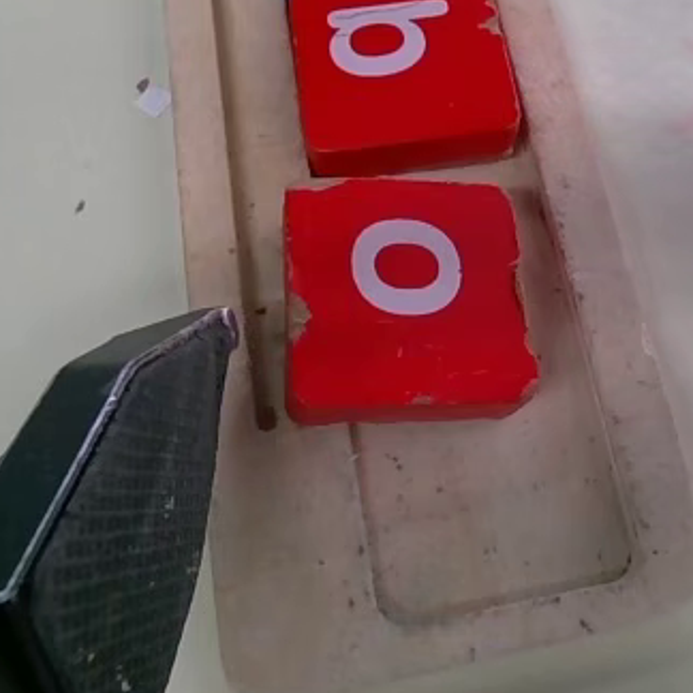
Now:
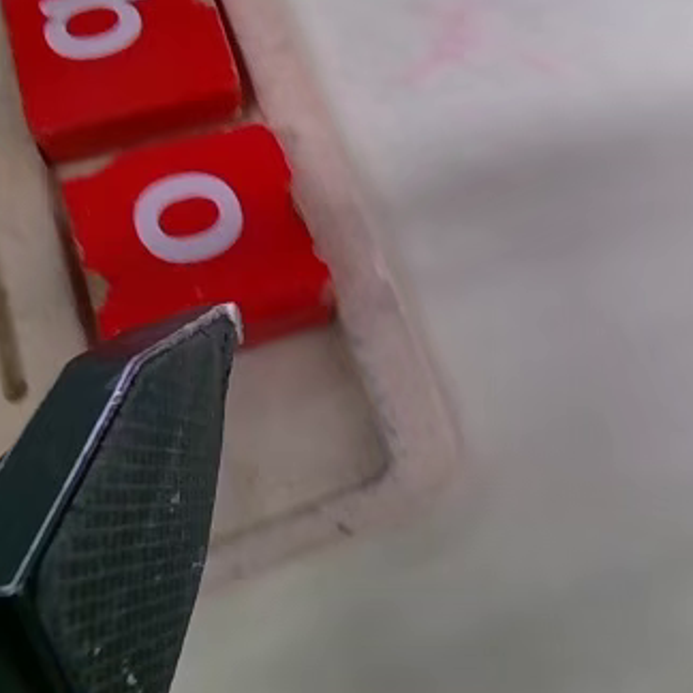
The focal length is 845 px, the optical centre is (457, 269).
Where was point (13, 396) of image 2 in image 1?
[264, 425]
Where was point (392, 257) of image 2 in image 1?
[659, 332]
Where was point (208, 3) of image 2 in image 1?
[494, 31]
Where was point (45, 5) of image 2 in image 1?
[333, 17]
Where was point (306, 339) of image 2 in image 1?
[560, 408]
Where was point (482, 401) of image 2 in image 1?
out of view
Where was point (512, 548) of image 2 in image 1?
out of view
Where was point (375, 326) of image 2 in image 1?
[635, 406]
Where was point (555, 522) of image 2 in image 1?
out of view
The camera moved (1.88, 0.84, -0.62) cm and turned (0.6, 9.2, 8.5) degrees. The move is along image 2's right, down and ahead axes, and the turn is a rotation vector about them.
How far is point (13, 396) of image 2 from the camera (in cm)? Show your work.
In image 1: (264, 425)
Lens distortion: small
Corrected for the turn = (264, 425) rotated by (-0.6, -9.2, -8.5) degrees = (142, 481)
Shift in x = 142 - 13 = 129 px
Pixels from centre = 142 - 457 = -315 px
Depth = (focal length * move right - pixels from centre * move ahead) / shift = (845 * 1.88 - (-315) * (-0.62)) / 129 = (1588.6 - 195.3) / 129 = 1393.3 / 129 = 10.8 cm
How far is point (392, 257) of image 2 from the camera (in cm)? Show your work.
In image 1: (659, 332)
Lens distortion: small
Corrected for the turn = (659, 332) rotated by (-0.6, -9.2, -8.5) degrees = (528, 319)
Shift in x = 528 - 392 = 136 px
Pixels from centre = 528 - 457 = 71 px
Depth = (focal length * move right - pixels from centre * move ahead) / shift = (845 * 1.88 - 71 * (-0.62)) / 136 = (1588.6 - (-44.02)) / 136 = 1632.62 / 136 = 12.0 cm
